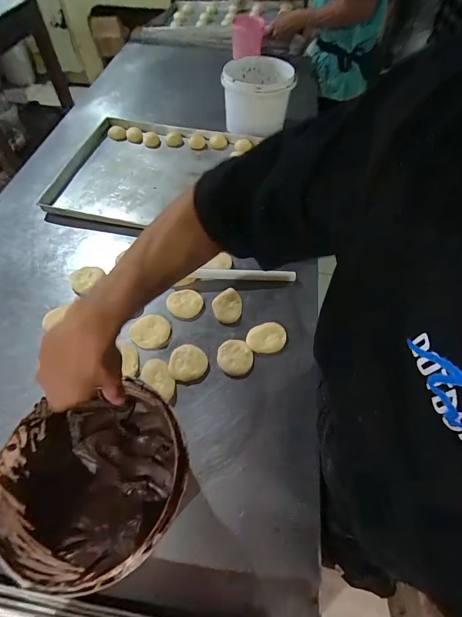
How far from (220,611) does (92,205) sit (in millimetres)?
896

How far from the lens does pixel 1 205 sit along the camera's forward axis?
837mm

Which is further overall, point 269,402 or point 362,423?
point 269,402

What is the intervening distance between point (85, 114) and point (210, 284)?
82.0 cm

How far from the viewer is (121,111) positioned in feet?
3.593

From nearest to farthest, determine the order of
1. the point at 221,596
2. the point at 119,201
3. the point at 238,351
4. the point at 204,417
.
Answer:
the point at 221,596 → the point at 204,417 → the point at 238,351 → the point at 119,201

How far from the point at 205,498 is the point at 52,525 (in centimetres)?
21.3

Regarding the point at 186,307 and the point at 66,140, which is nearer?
the point at 186,307

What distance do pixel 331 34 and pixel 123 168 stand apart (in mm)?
992

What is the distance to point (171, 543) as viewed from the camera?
0.455m

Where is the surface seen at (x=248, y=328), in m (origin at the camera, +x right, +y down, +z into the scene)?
(0.038, 0.042, 0.663)

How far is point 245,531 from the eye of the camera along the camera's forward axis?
46.9 cm

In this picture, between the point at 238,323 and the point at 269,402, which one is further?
the point at 238,323

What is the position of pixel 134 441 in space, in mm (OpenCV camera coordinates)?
(-142, 195, 455)

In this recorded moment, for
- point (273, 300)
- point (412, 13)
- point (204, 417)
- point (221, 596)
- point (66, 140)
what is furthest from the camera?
point (412, 13)

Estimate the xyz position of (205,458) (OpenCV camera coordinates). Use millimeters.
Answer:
(-42, 255, 528)

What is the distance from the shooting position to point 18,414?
56.4 cm

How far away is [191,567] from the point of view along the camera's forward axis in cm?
44.6

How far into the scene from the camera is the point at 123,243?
2.552 ft

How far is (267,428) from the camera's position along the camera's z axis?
0.552 metres

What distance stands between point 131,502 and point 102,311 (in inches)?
11.86

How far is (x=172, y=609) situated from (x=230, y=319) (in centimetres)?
46.2

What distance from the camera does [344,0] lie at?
1.032m
